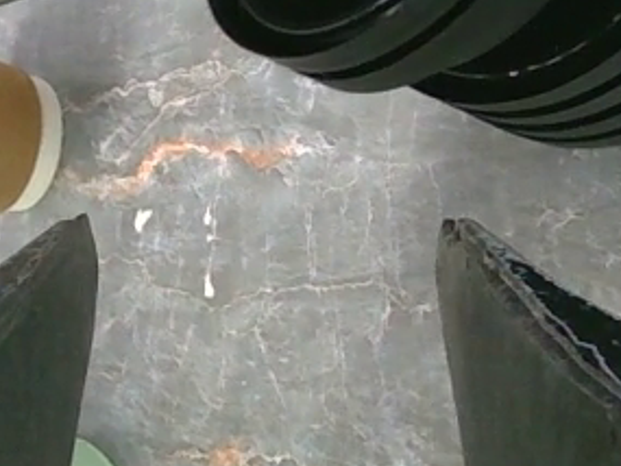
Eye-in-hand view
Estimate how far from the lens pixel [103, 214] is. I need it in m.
roughly 0.377 meters

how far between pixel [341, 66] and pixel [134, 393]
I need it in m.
roughly 0.220 meters

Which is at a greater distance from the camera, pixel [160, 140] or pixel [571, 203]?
pixel [160, 140]

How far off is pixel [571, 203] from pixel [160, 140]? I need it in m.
roughly 0.172 meters

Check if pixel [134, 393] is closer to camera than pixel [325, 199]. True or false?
false

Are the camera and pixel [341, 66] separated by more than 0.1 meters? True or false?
true

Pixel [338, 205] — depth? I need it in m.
roughly 0.290 meters

